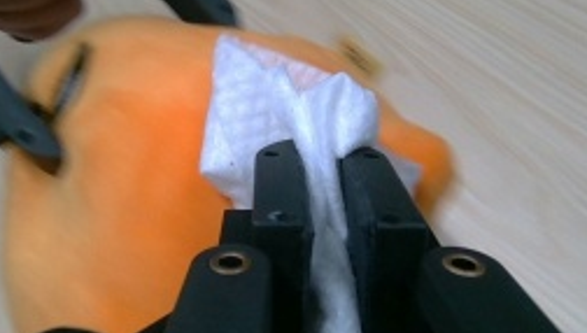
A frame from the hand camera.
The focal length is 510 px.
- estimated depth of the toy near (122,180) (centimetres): 12.4
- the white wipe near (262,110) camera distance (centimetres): 11.4
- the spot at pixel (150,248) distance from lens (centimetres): 10.1
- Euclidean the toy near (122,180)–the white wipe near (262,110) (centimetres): 4.0
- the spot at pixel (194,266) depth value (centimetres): 6.7
